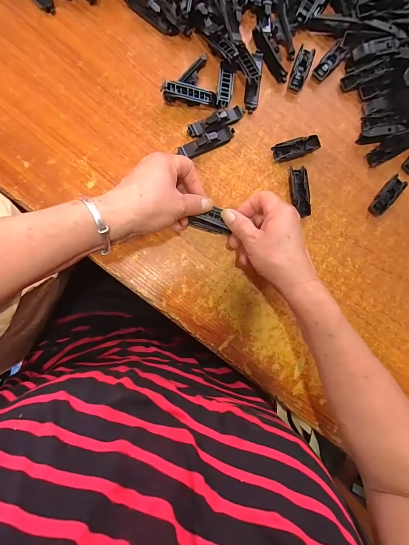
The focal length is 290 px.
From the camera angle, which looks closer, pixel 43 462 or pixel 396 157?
pixel 43 462

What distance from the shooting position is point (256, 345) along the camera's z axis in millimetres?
380

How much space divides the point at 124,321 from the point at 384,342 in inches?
14.59

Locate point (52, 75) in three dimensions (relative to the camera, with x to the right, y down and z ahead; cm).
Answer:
(-18.8, -24.3, 36.3)

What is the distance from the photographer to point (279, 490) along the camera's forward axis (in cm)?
19.2

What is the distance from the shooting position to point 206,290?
14.86 inches

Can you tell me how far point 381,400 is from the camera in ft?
0.89

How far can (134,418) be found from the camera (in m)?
0.21

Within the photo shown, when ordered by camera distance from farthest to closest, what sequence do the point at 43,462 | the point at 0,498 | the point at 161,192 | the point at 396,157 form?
the point at 396,157 > the point at 161,192 > the point at 43,462 > the point at 0,498

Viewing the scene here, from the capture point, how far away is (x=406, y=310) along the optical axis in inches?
16.05

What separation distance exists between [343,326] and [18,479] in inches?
10.69

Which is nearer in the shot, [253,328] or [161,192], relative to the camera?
[161,192]

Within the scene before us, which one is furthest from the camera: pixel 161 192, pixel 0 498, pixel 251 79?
pixel 251 79

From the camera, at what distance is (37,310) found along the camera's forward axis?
37.9 cm

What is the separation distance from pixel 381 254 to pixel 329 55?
0.937 feet

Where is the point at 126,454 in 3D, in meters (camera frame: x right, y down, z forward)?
(-0.049, 0.115, 0.185)

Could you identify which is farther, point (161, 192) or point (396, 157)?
point (396, 157)

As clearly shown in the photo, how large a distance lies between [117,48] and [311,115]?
274mm

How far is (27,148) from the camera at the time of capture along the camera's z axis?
1.168 feet

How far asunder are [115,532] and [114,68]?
0.46m

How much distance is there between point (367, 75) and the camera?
0.41 m

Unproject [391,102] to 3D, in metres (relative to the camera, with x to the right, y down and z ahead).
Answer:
(0.269, -0.244, 0.422)

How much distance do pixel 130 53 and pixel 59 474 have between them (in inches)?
17.77
